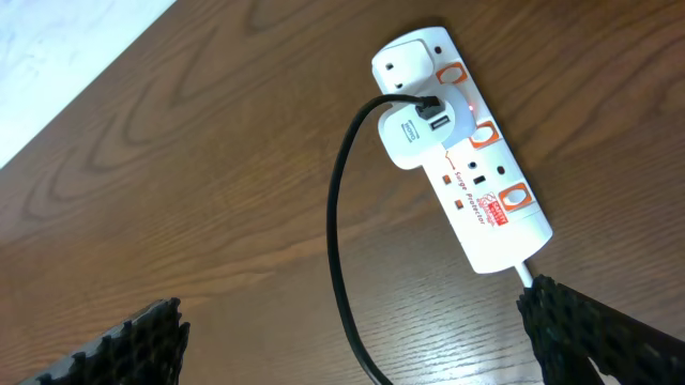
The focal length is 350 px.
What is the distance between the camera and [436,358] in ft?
1.046

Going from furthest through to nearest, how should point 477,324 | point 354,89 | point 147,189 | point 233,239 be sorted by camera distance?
point 147,189, point 233,239, point 354,89, point 477,324

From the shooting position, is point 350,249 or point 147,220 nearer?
point 350,249

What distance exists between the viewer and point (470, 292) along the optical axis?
0.996 feet

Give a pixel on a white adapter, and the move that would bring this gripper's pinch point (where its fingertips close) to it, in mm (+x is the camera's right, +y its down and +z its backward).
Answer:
(412, 139), offset (55, -73, -163)

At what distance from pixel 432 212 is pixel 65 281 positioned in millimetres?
582

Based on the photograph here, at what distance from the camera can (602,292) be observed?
26.5 cm

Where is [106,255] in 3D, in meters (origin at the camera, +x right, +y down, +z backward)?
(-0.339, 0.093, -0.501)

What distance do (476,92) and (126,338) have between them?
0.276 meters

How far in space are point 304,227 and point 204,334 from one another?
0.204 meters

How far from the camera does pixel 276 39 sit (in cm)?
36.5

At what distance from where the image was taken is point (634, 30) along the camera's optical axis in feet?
0.812

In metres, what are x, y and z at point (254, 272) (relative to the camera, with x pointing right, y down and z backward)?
(-0.097, 0.093, -0.395)

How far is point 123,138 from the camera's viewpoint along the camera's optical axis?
18.49 inches

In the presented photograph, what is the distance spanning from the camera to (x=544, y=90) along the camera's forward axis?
272 mm

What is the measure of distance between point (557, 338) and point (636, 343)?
2.0 centimetres

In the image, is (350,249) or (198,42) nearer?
(350,249)

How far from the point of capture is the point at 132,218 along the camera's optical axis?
1.551 ft
